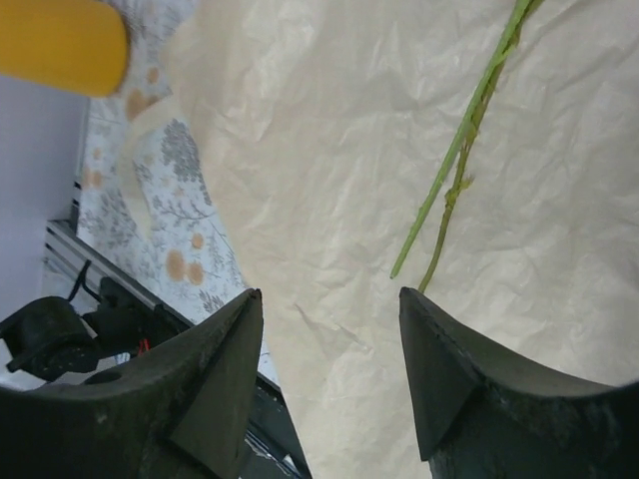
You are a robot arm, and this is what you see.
**How far from the camera would you say point 298,163 is? Report lengths in centimeters.**
41 cm.

**how far away is point 26,55 from the camera in this shot
Report lengths in centimeters.**
50 cm.

**Which one is more distant from the lens: point 136,108 or point 627,151?**
Point 136,108.

**distance from camera to point 535,75? Report lengths in centimeters.**
28 cm.

**Do you think point 99,155 or point 533,260 is closer to the camera?**
Point 533,260.

